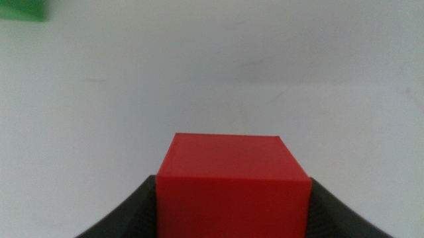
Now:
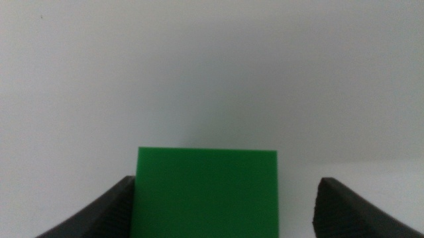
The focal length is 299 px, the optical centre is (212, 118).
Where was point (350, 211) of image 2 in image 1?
on the gripper
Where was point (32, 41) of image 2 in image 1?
out of view
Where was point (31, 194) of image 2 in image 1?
out of view
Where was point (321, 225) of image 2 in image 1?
on the gripper
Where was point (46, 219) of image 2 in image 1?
out of view
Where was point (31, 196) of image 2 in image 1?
out of view
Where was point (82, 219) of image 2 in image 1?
on the gripper
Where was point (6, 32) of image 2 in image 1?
out of view
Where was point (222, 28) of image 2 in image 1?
out of view
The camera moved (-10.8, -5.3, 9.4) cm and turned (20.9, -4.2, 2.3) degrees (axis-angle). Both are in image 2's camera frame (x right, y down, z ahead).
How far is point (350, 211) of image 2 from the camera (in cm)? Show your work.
Same point in image 1: it moves with the camera, so can't triangulate
Depth ≈ 9.3 cm
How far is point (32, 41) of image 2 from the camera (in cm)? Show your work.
Same point in image 1: out of view, so can't triangulate
Depth ≈ 16.4 cm
